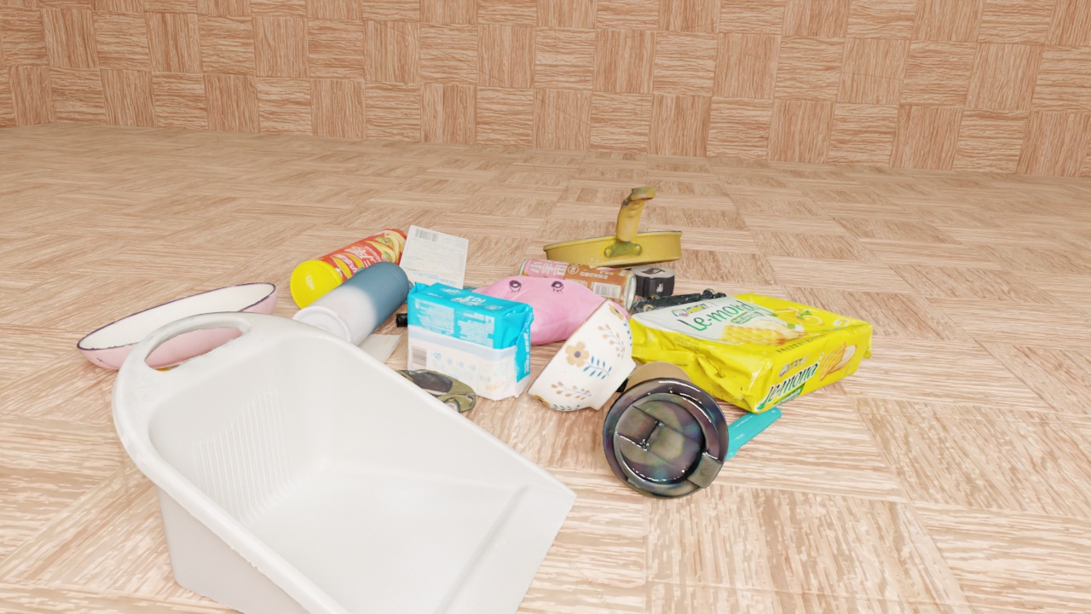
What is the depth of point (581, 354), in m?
0.684
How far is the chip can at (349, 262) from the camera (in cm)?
102.8
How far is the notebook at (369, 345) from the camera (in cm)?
81.2
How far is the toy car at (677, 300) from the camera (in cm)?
97.7
